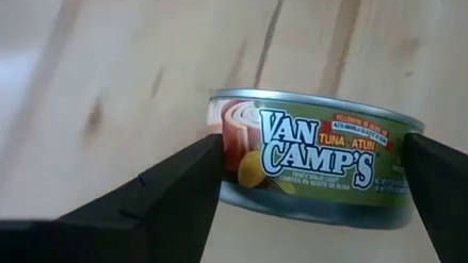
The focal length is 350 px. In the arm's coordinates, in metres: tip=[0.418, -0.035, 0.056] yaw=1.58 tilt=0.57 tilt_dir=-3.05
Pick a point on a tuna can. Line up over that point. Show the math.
Tuna can: at (313, 158)
Where the gripper would land: (316, 146)
Offset right in the image ≈ -0.001 m
Offset up in the image ≈ -0.004 m
Image right, in the arm's axes = (cos(yaw), sin(yaw)) = (cos(1.58), sin(1.58)) = (-0.009, 1.000)
Image up, in the arm's axes = (-sin(yaw), cos(yaw)) = (-1.000, -0.009)
Move = offset right * image right + offset up * image up = -0.001 * (-0.009, 1.000) + (-0.004) * (-1.000, -0.009) = (0.004, -0.001) m
Target = tip + move = (0.418, -0.035) + (0.004, -0.001) = (0.422, -0.036) m
Distance to move = sqrt(0.004^2 + (-0.001)^2) = 0.004 m
Already lined up (within 0.02 m)? 0.004 < 0.02, so yes
